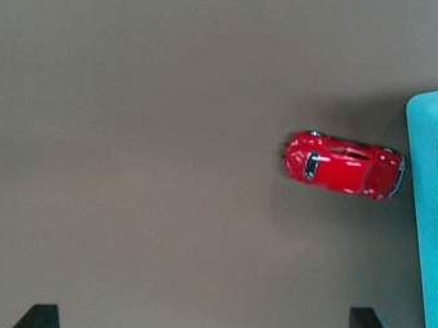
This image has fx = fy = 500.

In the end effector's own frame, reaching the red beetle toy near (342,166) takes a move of 101 mm to the right, 4 mm up and 268 mm forward.
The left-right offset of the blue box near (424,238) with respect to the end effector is 181 mm to the right.
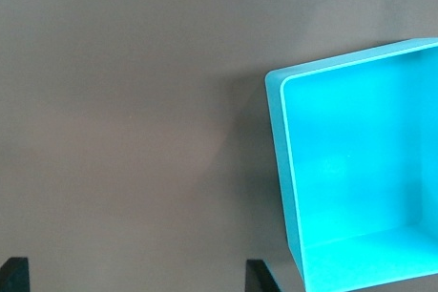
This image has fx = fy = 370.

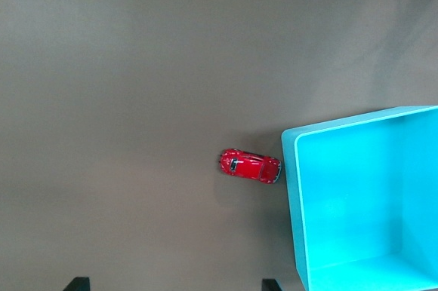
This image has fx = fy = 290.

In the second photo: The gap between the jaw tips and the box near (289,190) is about 373 mm.
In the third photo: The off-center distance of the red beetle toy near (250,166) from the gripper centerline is 106 mm to the right.
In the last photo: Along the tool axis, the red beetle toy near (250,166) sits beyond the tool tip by 350 mm.
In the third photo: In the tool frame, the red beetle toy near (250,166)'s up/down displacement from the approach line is 41 mm up.
